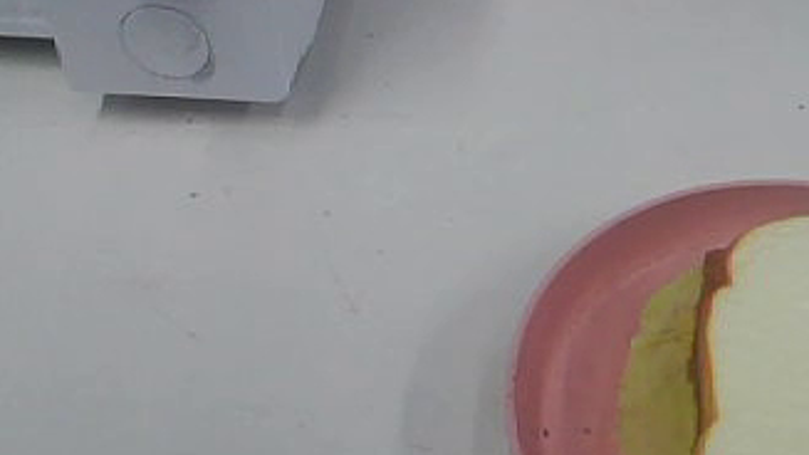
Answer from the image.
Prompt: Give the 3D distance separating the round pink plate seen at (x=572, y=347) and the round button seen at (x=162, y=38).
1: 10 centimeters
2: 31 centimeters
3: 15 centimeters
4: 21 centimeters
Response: 4

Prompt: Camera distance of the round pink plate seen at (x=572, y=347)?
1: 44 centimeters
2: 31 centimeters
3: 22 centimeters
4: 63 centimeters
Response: 1

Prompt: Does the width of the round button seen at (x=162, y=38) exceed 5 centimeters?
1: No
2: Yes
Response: 1

